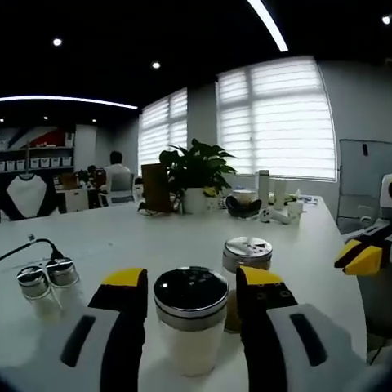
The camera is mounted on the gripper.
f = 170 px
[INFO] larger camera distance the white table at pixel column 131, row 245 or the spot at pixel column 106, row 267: white table at pixel column 131, row 245
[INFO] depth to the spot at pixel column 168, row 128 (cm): 335.5
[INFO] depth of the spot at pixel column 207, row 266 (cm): 34.8
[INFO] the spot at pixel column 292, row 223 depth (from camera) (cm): 60.9
